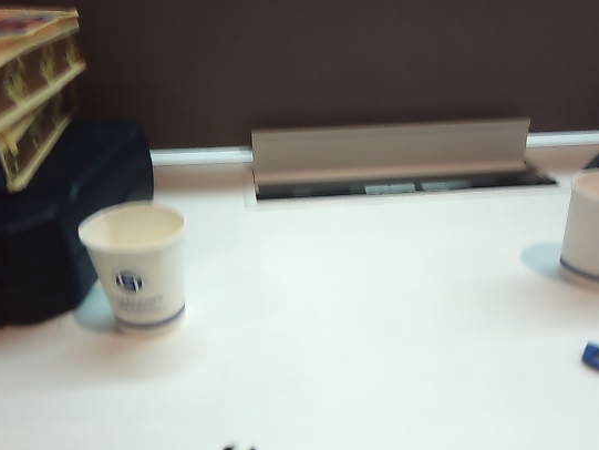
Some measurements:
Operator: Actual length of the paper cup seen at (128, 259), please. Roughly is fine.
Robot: around 9 centimetres
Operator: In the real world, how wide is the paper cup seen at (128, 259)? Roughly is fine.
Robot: around 6 centimetres
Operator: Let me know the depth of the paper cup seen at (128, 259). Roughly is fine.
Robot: around 34 centimetres
